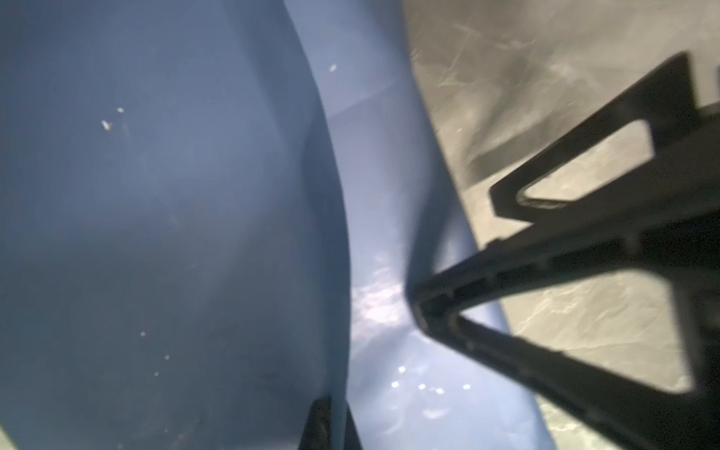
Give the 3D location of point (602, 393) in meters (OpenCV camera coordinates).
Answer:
(0.054, 0.035, 0.078)

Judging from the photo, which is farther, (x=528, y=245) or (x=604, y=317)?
(x=604, y=317)

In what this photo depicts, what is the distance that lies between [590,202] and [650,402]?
0.042 m

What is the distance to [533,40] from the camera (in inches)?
7.58

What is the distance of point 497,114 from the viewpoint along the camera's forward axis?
19.2 centimetres

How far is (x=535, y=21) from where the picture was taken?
7.55 inches

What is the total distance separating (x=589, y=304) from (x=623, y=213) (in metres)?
0.196

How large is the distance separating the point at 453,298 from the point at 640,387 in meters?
0.043

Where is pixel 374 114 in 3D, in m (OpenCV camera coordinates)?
(0.003, -0.028, 0.089)

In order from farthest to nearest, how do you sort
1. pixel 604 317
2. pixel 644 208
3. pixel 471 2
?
pixel 604 317 > pixel 471 2 > pixel 644 208

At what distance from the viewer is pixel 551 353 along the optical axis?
0.088 metres

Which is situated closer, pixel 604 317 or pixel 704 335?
pixel 704 335

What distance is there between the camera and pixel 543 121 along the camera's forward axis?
0.200m

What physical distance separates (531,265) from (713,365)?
0.108 ft

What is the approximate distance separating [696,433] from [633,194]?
0.149 ft

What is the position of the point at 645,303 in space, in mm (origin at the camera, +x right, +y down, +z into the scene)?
(188, 49, 235)

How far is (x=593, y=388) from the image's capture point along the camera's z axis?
0.079 m

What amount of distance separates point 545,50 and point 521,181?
86 millimetres

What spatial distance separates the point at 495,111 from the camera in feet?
0.629

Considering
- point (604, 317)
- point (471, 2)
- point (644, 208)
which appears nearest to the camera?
point (644, 208)

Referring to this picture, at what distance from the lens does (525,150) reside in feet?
0.654

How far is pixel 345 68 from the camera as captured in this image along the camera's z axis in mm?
88

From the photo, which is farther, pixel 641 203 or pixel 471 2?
pixel 471 2
